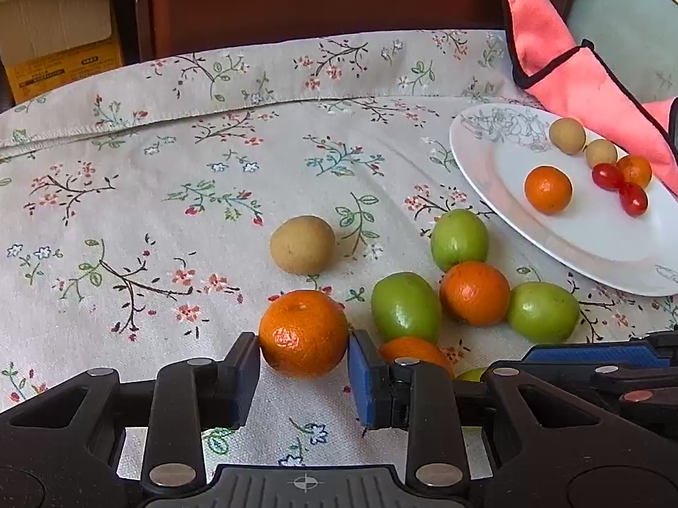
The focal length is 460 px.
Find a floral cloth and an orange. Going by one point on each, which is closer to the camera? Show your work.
Floral cloth: at (115, 211), depth ≈ 22.7 cm
Orange: at (305, 327), depth ≈ 14.6 cm
Comparison: 14.6 < 22.7
Answer: orange
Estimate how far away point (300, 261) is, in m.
0.20
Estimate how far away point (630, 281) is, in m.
0.20
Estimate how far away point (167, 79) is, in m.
0.29
